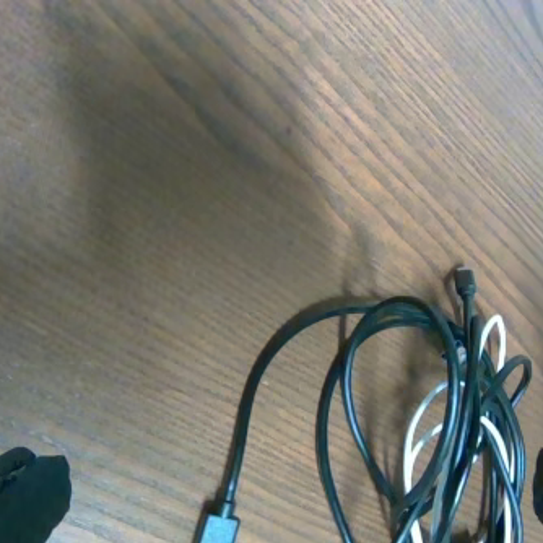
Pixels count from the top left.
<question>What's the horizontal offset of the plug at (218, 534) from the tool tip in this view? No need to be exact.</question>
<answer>Left 3 cm.</answer>
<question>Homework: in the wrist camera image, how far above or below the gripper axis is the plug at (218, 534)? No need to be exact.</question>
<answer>Down 11 cm.</answer>
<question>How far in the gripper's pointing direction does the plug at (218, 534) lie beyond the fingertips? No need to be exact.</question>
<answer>Roughly 8 cm.</answer>
